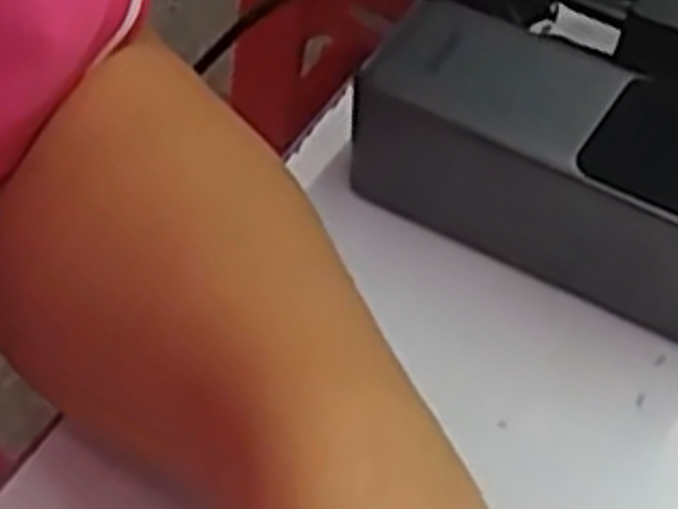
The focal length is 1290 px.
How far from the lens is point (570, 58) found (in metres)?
0.41

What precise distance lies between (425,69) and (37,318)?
0.451 ft

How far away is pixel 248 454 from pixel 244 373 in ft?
0.06

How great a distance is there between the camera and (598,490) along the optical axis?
358mm

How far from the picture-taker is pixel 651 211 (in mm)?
360

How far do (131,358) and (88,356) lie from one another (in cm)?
2.5

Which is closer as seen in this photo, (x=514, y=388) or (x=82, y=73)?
(x=82, y=73)

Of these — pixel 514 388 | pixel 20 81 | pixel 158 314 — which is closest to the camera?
pixel 158 314

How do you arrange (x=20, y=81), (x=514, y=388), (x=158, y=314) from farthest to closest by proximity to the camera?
(x=514, y=388) > (x=20, y=81) > (x=158, y=314)

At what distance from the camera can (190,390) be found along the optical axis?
27.3 centimetres

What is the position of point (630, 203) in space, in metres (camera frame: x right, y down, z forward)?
(0.082, -0.014, 0.363)

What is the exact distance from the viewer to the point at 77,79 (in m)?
0.35

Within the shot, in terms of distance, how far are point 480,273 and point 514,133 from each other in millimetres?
55

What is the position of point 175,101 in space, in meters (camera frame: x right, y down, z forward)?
(-0.045, -0.042, 0.356)

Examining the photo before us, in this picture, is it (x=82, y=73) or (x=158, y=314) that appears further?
(x=82, y=73)

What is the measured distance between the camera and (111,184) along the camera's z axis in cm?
33.2

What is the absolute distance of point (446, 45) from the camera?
1.314ft

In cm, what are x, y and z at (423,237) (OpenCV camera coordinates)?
(2.7, -0.6, 41.8)

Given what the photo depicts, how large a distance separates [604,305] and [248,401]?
0.17 metres

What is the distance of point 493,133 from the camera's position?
1.238 feet

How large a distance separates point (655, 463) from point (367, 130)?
0.14 m

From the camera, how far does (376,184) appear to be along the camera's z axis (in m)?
0.42
